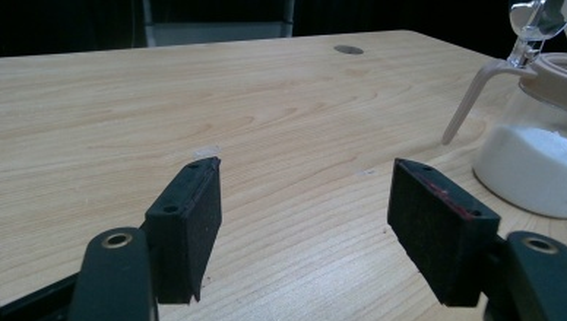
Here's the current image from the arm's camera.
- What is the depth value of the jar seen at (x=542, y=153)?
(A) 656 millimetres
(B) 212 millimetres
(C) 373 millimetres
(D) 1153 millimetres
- B
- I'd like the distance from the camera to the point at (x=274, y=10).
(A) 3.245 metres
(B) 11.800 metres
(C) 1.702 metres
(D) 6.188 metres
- C
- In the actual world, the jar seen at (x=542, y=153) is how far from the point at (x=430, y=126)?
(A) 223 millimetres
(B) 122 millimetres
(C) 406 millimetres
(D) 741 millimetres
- B
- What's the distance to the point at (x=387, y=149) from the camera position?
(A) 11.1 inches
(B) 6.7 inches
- A
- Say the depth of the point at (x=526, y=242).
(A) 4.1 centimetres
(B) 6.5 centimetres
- B
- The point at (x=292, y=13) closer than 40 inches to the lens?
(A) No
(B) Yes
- A
